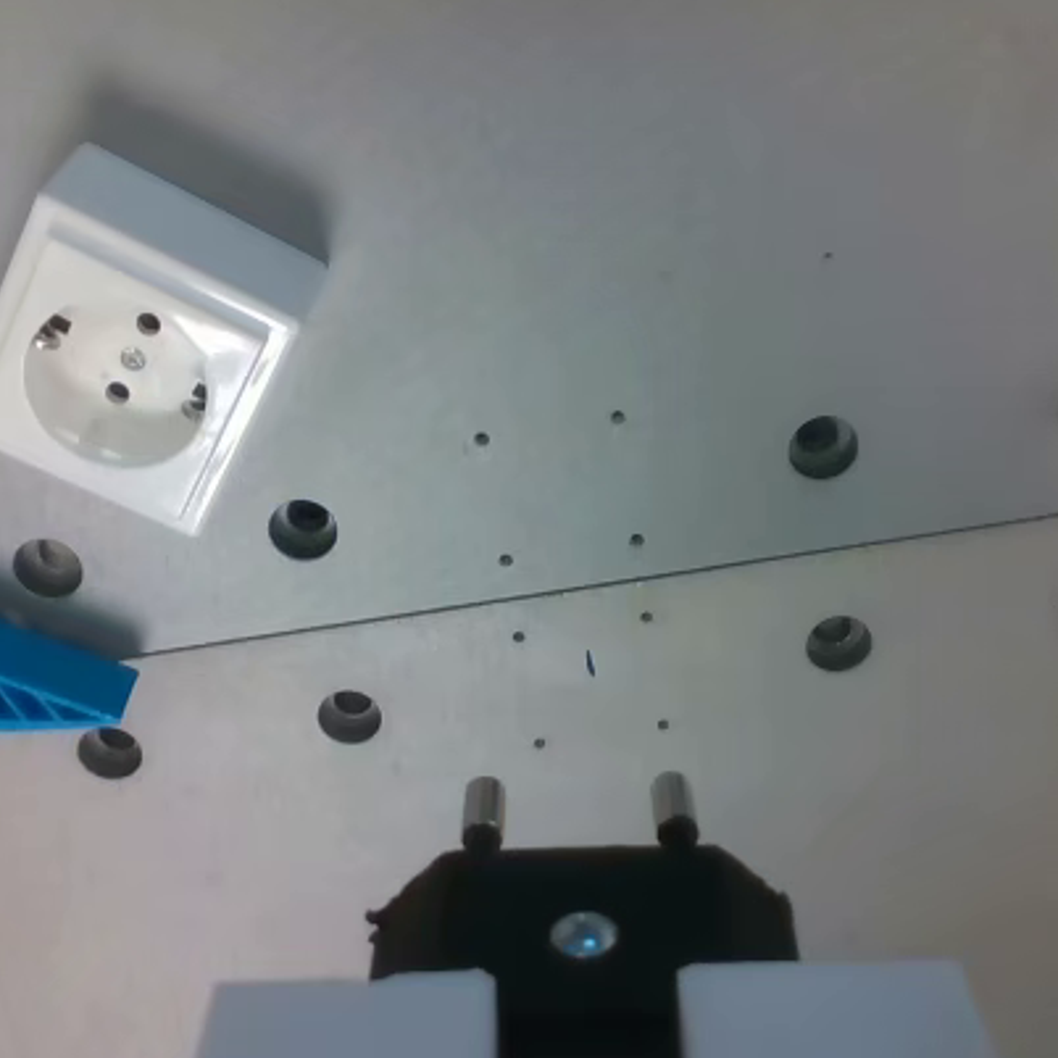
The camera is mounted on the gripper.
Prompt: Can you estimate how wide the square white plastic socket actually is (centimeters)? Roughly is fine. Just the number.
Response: 6

